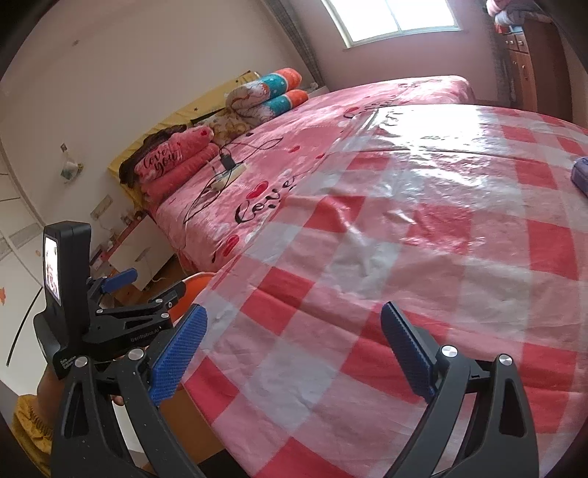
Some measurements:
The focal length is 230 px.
What distance is the surface at (346, 71) from the camera at in feet? No need to be exact.
I'd say 7 ft.

How far from the camera would you say the surface at (129, 130) is in feet? No need to be exact.
Approximately 5 ft.

I want to know how far the surface at (346, 71) is from the surface at (402, 298). Measure in feet. No need to be exact.
I get 10 ft.

Distance of the surface at (344, 68) from the lens in feet? No need to be exact.
Estimated at 7 ft.

